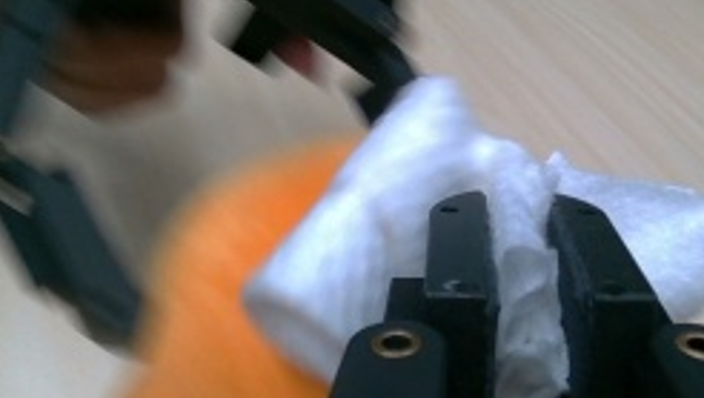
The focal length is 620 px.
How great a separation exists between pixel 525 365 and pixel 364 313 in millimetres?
25

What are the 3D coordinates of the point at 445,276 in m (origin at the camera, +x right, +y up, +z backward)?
(0.011, -0.009, -0.074)

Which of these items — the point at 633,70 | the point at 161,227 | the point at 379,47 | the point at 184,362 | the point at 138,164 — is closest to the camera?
the point at 184,362

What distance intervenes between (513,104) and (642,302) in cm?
28.0

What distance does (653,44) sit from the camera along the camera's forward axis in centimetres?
38.9

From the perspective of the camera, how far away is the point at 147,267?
0.249 metres

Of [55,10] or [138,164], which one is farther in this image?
[138,164]

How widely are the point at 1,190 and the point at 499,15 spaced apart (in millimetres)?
337

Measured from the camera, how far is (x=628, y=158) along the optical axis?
30.8 centimetres

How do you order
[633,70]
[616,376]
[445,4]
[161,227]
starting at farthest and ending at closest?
[445,4] → [633,70] → [161,227] → [616,376]

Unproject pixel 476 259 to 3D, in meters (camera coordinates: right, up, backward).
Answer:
(0.016, -0.008, -0.077)

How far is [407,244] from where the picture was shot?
0.097 metres

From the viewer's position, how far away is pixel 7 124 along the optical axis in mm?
126

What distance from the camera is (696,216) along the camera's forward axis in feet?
0.339

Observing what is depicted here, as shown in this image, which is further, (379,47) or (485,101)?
(485,101)

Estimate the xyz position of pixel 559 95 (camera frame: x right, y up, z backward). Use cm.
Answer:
(11.8, 5.9, -34.2)

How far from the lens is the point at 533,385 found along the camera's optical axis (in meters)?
0.082

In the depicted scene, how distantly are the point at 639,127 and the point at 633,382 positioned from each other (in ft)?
0.971

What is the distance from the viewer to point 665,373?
0.059 metres

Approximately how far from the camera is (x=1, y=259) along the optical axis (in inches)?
9.83

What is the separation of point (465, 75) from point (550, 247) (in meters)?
0.271
